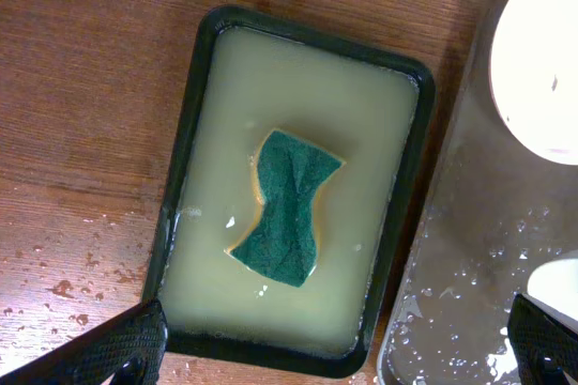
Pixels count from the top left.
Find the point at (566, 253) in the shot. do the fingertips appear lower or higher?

The fingertips are lower in the shot.

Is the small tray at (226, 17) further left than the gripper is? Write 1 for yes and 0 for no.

1

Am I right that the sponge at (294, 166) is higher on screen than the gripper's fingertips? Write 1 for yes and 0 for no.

1.

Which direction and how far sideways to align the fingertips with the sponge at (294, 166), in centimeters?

To line the gripper up with the sponge at (294, 166), it needs to move 3.8 cm left.

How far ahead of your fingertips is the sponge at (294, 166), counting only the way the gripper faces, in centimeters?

Along the tool axis, the sponge at (294, 166) sits beyond the tool tip by 19.8 cm.

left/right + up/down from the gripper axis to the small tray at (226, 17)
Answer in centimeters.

The in-plane displacement from the gripper axis to the small tray at (226, 17) amounts to 9.1 cm left and 7.7 cm up.

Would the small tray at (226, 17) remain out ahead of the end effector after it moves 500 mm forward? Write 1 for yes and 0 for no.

0

